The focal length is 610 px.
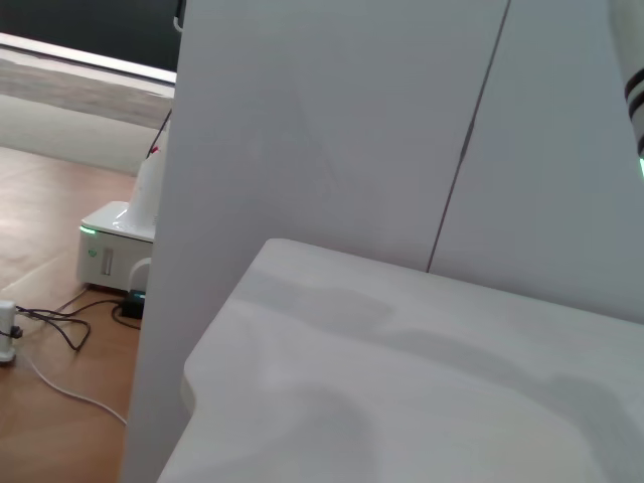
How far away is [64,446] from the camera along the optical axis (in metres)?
1.521

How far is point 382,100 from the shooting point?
0.785m

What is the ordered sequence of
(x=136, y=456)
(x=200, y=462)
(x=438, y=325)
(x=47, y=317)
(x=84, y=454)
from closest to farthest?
(x=200, y=462) < (x=438, y=325) < (x=136, y=456) < (x=84, y=454) < (x=47, y=317)

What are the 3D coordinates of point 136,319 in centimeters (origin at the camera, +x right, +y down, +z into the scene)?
(-69.4, 27.5, 220.9)

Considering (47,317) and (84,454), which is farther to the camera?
(47,317)

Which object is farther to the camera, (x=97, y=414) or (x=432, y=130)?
(x=97, y=414)

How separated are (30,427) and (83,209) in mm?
1843

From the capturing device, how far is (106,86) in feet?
19.870

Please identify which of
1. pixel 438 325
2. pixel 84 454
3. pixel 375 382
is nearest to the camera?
pixel 375 382

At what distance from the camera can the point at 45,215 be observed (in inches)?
117.88

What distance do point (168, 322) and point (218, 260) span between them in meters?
0.136

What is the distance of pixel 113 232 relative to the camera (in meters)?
2.211

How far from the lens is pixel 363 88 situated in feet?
2.570

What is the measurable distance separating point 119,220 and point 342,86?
67.60 inches

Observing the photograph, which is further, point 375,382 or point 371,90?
point 371,90

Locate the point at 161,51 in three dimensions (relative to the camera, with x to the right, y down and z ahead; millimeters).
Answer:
(-1564, -1794, 5743)

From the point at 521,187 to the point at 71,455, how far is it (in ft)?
4.164

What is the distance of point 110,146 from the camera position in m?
4.517

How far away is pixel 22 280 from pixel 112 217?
1.308ft

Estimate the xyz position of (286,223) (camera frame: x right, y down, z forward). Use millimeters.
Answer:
(-60, -28, 859)

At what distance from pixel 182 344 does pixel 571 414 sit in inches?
23.52

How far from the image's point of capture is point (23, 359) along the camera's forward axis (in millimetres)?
1809

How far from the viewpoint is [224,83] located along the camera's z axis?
805 millimetres
